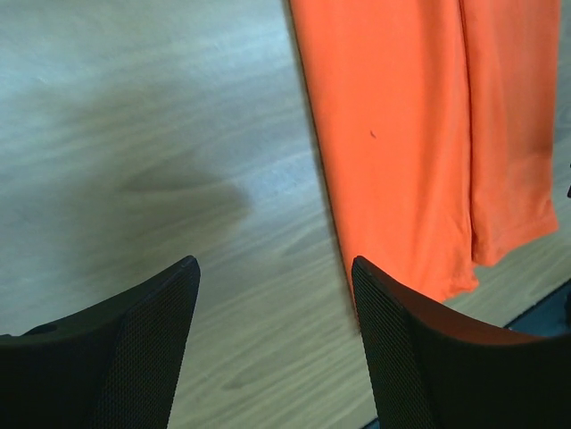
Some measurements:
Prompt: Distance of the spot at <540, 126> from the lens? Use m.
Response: ~0.287 m

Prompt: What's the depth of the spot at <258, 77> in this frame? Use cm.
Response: ~17.7 cm

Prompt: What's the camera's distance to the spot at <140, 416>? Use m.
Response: ~0.091 m

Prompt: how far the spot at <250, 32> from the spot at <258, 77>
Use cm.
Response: ~2.1 cm

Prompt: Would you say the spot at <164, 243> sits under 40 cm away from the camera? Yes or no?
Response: yes

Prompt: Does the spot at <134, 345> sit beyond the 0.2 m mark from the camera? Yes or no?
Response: no

